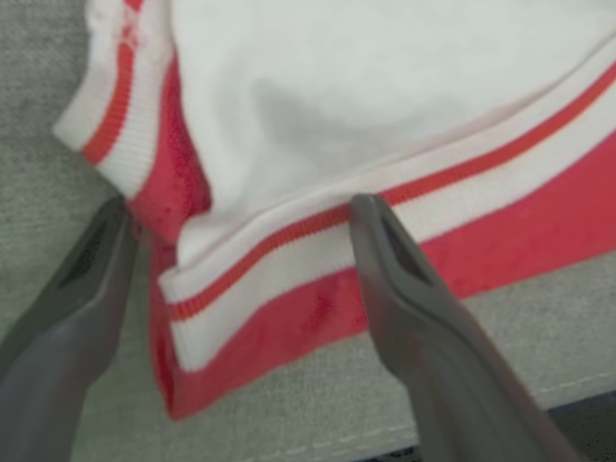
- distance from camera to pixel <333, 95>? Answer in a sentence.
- The picture puts pixel <333, 95> at a depth of 99 mm.
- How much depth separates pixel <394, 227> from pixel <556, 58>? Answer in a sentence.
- Compared with pixel <394, 227>, pixel <556, 58> is farther from the lens by 23 mm.
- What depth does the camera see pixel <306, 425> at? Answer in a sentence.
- From the viewpoint of this photo, pixel <306, 425> is 124 mm away.
